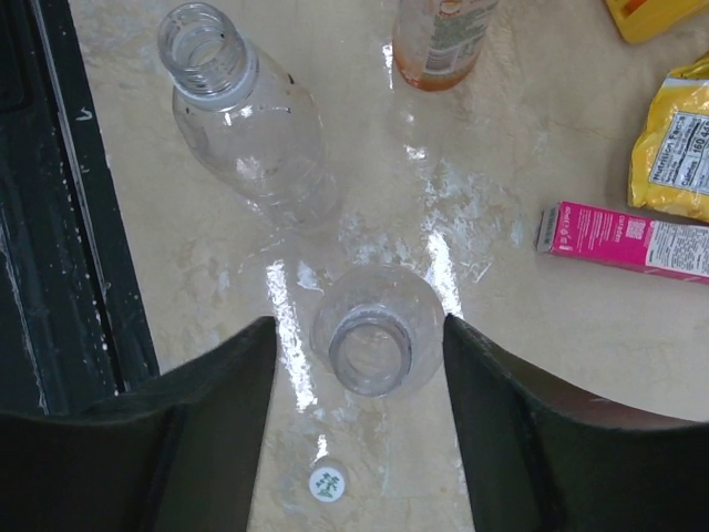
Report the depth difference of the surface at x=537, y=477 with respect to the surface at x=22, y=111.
Approximately -28.9 cm.
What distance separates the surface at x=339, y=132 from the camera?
Approximately 34.8 cm.
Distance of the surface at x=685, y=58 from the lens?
Approximately 33.1 cm.
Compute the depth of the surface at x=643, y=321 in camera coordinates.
Approximately 33.8 cm.
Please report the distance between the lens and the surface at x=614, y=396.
Approximately 34.1 cm.
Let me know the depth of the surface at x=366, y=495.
Approximately 35.4 cm.
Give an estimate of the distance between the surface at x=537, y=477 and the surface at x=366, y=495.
Approximately 32.2 cm.
